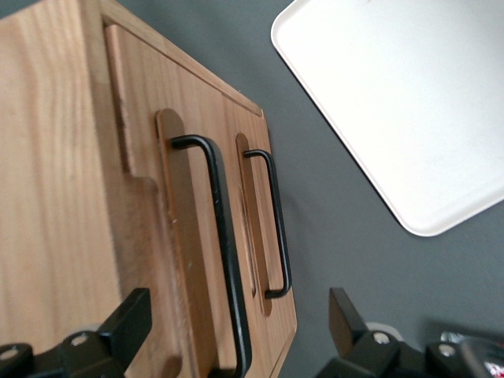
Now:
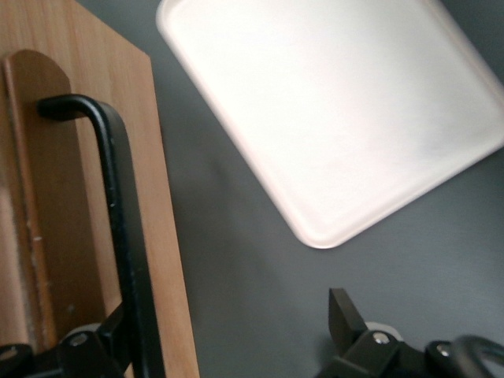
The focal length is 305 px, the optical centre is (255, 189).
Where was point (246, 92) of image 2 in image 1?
[352, 96]
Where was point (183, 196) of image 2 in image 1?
[291, 189]
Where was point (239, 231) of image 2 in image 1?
[343, 220]
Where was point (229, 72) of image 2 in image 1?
[336, 79]
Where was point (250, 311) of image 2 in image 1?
[352, 292]
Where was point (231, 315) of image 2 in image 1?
hidden
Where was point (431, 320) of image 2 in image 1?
out of view
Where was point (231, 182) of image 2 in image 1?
[336, 176]
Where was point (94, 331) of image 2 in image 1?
on the gripper
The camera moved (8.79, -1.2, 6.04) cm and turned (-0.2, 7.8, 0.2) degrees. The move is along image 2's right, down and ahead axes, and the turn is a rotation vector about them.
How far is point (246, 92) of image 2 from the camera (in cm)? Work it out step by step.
In image 1: (352, 96)
Lens distortion: small
Without the rotation = (352, 96) rotated by (0.2, -7.8, -0.2) degrees = (308, 98)
Shift in x = 308 - 246 = 62 px
Pixels from centre = 308 - 255 = 53 px
Depth = (focal length * move right - pixels from centre * move ahead) / shift = (305 * 8.79 - 53 * 6.04) / 62 = (2680.95 - 320.12) / 62 = 2360.83 / 62 = 38.1 cm
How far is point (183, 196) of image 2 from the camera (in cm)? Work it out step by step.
In image 1: (291, 189)
Lens distortion: small
Without the rotation = (291, 189) rotated by (0.2, -7.8, -0.2) degrees = (249, 188)
Shift in x = 249 - 183 = 66 px
Pixels from centre = 249 - 255 = -6 px
Depth = (focal length * move right - pixels from centre * move ahead) / shift = (305 * 8.79 - (-6) * 6.04) / 66 = (2680.95 - (-36.24)) / 66 = 2717.19 / 66 = 41.2 cm
